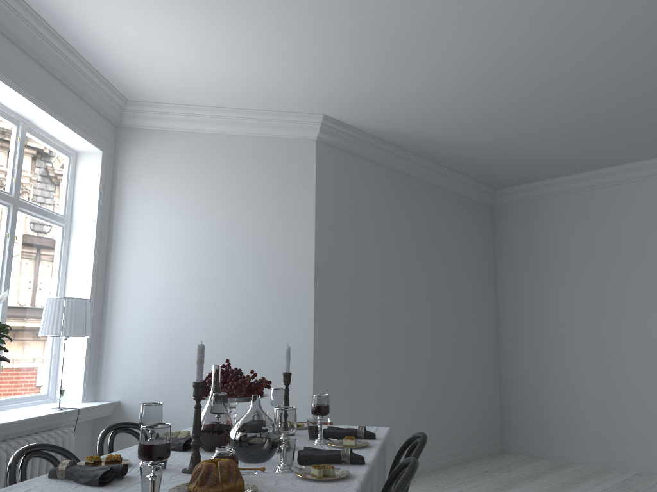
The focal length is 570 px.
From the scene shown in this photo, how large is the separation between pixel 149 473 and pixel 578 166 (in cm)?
619

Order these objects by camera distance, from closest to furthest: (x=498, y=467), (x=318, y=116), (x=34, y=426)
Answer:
(x=34, y=426), (x=318, y=116), (x=498, y=467)

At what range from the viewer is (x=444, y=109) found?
5010mm

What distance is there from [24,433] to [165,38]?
2.71 m

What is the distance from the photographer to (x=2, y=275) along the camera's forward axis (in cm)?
386

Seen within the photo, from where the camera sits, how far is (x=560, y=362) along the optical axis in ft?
22.2

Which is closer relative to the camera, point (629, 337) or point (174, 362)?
point (174, 362)

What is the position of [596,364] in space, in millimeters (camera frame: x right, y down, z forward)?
(3061, 1353, 6501)

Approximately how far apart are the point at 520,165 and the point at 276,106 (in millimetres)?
3092

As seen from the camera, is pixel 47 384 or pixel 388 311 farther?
pixel 388 311

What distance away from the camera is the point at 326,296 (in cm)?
510

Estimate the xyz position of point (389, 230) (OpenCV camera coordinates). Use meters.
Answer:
(0.63, -0.16, 5.90)

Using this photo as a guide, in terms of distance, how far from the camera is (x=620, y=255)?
649 centimetres

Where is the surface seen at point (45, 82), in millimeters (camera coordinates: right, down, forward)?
(-1960, -1137, 3947)

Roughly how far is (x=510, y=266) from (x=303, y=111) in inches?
148

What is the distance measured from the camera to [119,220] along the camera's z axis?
15.9ft

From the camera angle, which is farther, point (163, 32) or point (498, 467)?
point (498, 467)

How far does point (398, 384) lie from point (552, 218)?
3046 millimetres

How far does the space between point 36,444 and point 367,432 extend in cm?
139

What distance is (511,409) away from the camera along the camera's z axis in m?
7.11

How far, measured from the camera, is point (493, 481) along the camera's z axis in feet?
18.2

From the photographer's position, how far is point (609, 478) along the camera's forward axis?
5683 millimetres

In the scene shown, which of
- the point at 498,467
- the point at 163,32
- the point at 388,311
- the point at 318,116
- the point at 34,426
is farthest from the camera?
the point at 498,467
